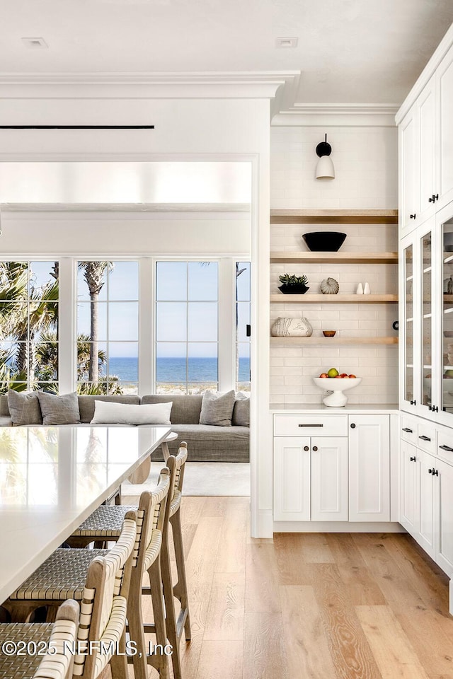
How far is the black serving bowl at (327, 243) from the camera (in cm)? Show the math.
Edge pixels: (302, 237), (346, 237)
True size ≈ 32.7 cm
Size in the image = 346 − 302 = 44 px
Focal length ≈ 570 px
Depth = focal length × true size ÷ size in the image = 570 × 32.7 ÷ 44 = 423.6 cm
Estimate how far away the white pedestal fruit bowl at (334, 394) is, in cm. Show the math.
Edge pixels: (313, 381), (361, 380)
True size ≈ 34.1 cm
Size in the image = √((361 − 313)² + (381 − 380)²) = 48 px
Depth = focal length × true size ÷ size in the image = 570 × 34.1 ÷ 48 = 404.9 cm
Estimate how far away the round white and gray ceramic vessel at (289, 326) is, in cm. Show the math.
Edge pixels: (271, 327), (312, 327)
True size ≈ 30.2 cm
Size in the image = 312 − 271 = 41 px
Depth = focal length × true size ÷ size in the image = 570 × 30.2 ÷ 41 = 419.9 cm
